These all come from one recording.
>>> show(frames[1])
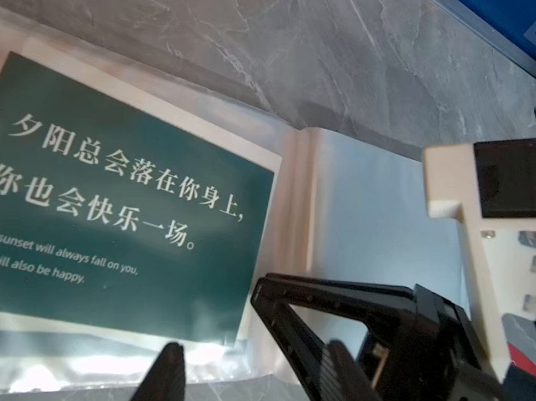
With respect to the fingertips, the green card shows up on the left side of the frame.
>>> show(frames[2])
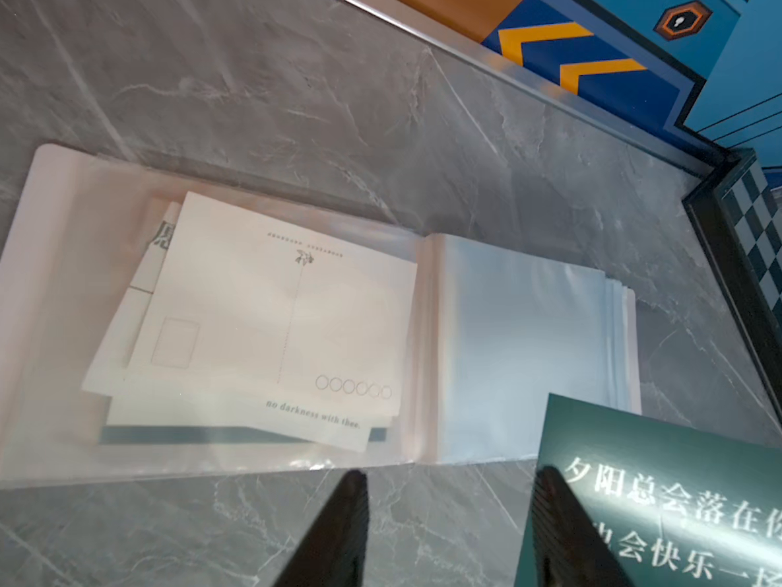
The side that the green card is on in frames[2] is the right.
